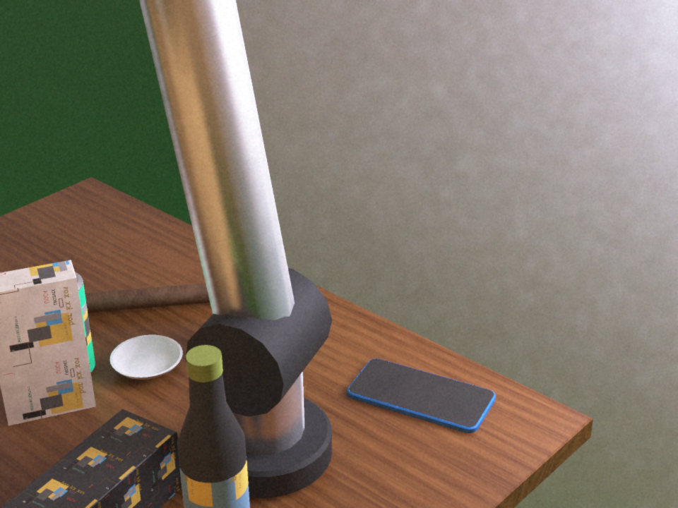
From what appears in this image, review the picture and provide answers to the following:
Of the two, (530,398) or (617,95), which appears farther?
(617,95)

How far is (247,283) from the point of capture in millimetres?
1068

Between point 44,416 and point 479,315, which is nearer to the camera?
point 44,416

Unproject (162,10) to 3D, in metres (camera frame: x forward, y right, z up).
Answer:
(0.953, -0.145, 0.201)

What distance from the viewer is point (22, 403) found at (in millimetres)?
1255

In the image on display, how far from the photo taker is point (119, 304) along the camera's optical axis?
1442 millimetres

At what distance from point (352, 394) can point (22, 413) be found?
1.188ft

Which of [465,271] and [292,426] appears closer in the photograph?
[292,426]

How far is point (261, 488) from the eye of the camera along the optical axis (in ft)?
3.779

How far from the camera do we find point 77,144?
3.312m

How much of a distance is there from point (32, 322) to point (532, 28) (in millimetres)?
735

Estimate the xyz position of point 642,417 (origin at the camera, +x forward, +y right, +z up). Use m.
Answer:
(1.631, 0.427, -0.230)

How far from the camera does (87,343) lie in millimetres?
1318

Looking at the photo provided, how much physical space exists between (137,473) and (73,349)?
20.1 centimetres

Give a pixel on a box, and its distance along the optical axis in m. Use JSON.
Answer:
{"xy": [42, 343], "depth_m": 1.228}

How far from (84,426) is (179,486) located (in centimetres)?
15.5

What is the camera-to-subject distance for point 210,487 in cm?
101.7

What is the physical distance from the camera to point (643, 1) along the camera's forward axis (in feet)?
4.511

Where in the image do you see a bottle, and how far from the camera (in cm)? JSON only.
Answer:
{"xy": [211, 439], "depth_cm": 99.9}
